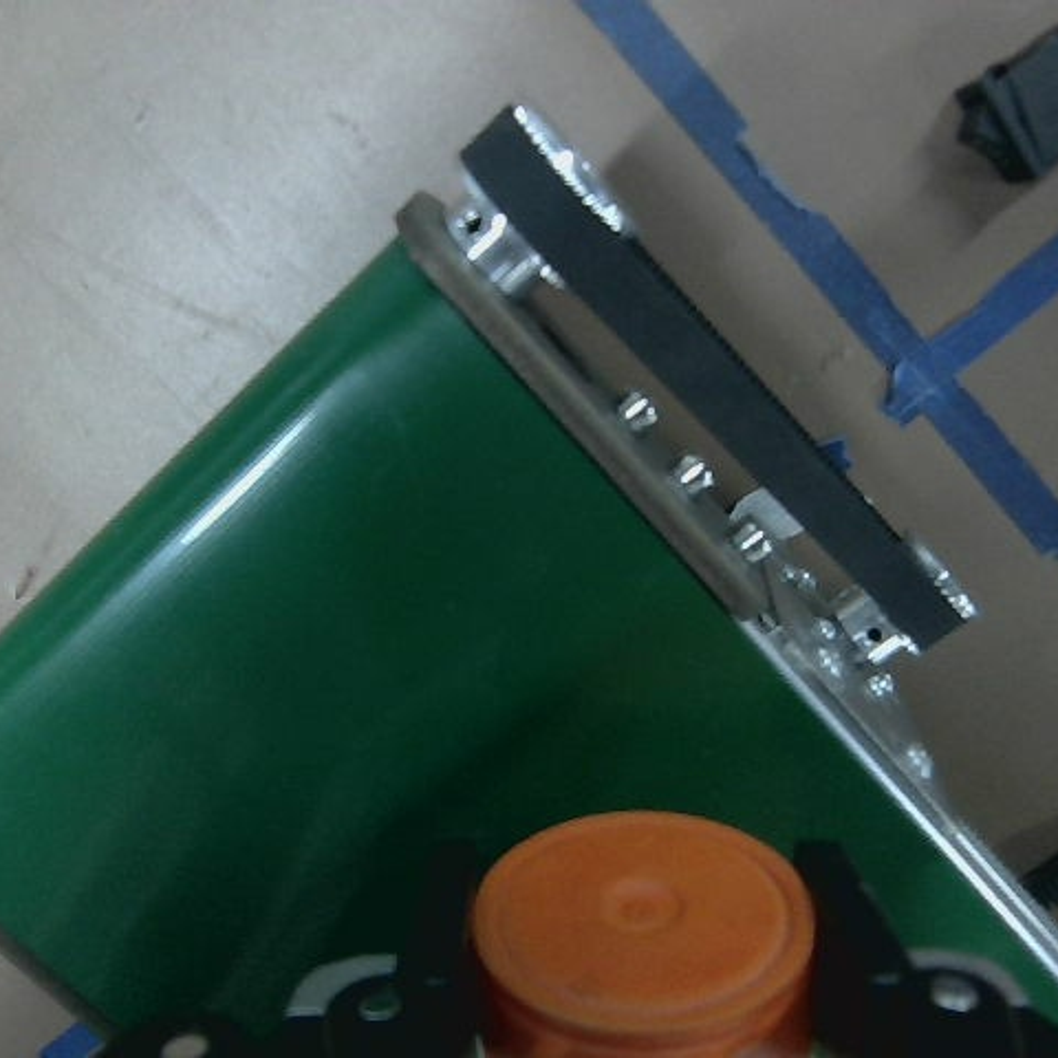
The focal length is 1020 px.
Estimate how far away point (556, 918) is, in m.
0.137
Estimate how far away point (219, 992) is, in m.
0.193
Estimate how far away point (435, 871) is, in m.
0.145
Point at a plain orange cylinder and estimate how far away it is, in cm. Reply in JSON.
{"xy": [638, 935], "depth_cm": 13.3}
